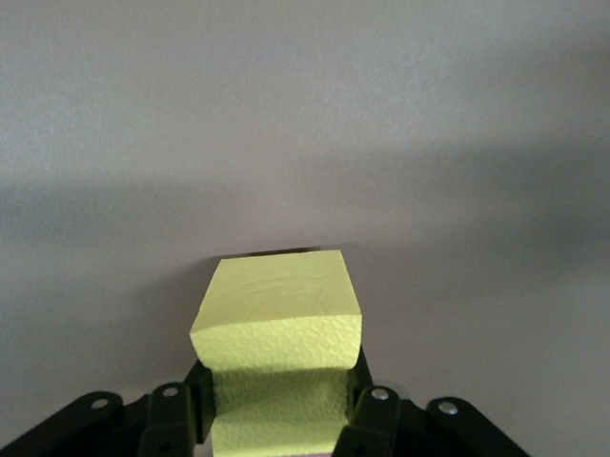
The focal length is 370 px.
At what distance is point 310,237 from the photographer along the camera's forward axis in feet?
0.66

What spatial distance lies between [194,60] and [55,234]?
0.369ft

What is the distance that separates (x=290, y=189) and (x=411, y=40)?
98mm

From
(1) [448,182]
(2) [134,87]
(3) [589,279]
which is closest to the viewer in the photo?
(2) [134,87]

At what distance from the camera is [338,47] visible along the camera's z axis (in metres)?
0.18

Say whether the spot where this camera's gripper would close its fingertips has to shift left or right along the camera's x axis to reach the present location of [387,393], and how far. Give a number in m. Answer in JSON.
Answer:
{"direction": "right", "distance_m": 0.035}

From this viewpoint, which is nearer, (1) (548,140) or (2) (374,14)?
(2) (374,14)

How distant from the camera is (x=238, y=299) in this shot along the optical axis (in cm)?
14.5

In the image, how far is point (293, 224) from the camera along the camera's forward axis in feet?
0.65

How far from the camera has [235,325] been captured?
128 millimetres

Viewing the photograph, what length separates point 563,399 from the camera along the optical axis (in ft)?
0.81

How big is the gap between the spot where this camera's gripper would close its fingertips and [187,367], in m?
0.08

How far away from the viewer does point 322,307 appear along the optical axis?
13.4 cm

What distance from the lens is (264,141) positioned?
18.8cm

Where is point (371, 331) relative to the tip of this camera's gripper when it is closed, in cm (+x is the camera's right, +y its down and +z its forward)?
(4.8, -0.3, 5.4)

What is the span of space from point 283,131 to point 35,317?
16.3 cm

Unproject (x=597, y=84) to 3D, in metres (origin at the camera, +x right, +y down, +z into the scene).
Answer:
(0.159, -0.082, 0.202)

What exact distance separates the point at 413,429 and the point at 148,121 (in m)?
0.17

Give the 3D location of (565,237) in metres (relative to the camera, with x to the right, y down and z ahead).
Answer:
(0.155, 0.003, 0.220)

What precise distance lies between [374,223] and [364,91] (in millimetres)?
69

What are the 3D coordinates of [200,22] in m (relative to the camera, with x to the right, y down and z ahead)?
(-0.051, -0.100, 0.173)

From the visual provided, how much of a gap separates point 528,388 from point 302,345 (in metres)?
0.19

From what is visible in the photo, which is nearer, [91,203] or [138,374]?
[91,203]

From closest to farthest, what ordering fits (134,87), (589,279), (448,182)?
(134,87) < (448,182) < (589,279)

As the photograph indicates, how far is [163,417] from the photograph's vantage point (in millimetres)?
100

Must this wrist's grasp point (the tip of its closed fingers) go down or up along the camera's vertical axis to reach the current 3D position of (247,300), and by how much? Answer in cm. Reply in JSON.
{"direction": "up", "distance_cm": 3.6}

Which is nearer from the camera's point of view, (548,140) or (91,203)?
(91,203)
